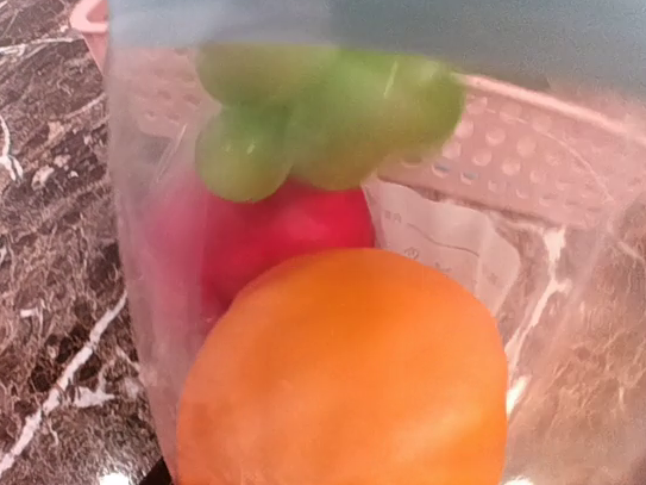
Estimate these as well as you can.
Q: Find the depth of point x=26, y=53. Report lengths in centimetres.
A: Roughly 24.3 cm.
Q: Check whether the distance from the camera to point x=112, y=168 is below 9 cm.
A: No.
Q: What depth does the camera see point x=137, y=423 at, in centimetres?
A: Roughly 14.7 cm.
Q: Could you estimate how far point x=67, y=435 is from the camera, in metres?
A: Roughly 0.139 m.
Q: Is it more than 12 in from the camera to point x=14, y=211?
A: No.
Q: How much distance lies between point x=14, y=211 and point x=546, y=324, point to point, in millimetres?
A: Roughly 289 mm.
